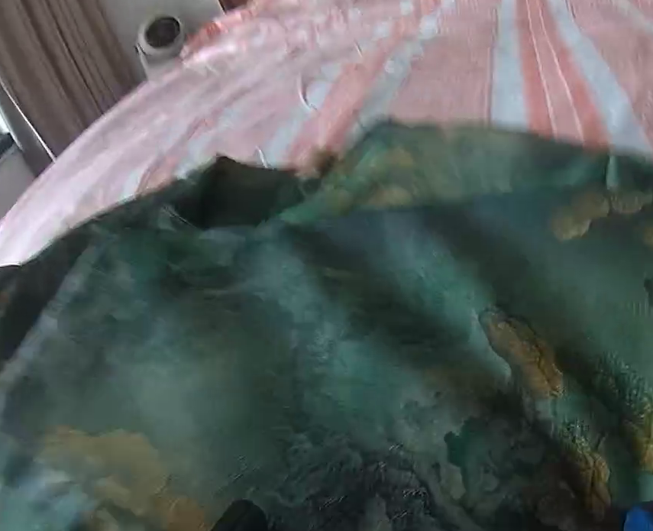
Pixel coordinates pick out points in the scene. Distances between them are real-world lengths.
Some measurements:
Distance (the spot at (276, 348), the spot at (502, 7)): 0.698m.
distance between the spot at (538, 447) and the spot at (428, 428): 0.026m.
range the spot at (623, 197) to the spot at (411, 356): 0.088m.
the spot at (428, 428) camera depth: 0.102m.
